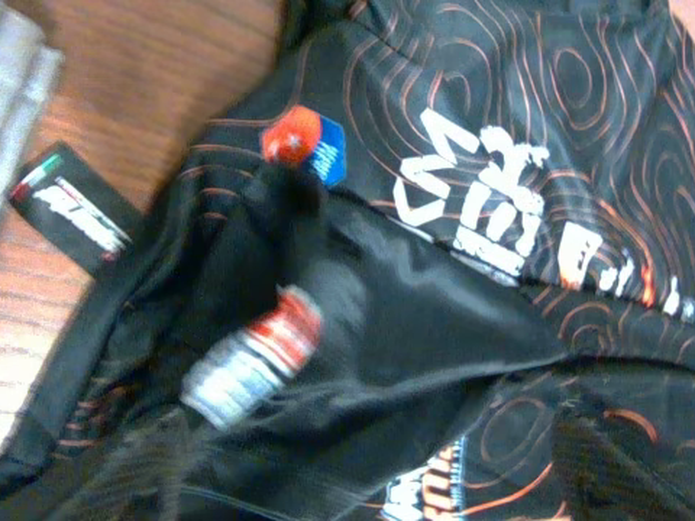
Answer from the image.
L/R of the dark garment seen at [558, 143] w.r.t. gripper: right
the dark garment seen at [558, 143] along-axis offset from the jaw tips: 20.4 centimeters
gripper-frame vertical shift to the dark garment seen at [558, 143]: up: 1.4 centimeters
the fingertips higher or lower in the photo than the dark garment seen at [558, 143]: lower
